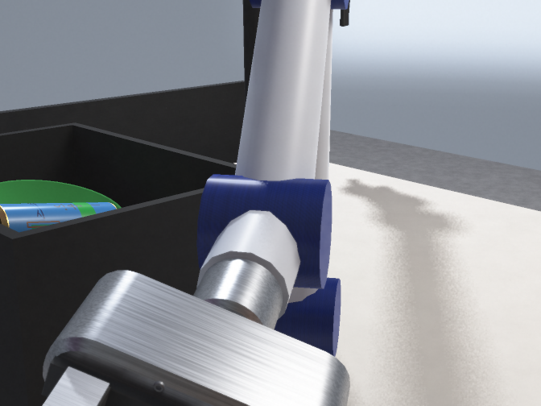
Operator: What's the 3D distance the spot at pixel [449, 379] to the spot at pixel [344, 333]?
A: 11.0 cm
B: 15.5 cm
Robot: B
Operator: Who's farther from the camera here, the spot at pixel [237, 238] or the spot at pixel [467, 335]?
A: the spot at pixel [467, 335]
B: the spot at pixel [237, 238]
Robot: A
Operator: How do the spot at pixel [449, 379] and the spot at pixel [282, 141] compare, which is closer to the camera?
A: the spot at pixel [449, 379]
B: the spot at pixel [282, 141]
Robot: B
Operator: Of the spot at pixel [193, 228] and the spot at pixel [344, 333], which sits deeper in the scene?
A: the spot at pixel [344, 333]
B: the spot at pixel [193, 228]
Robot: A
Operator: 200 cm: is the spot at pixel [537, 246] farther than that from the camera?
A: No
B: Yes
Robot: A
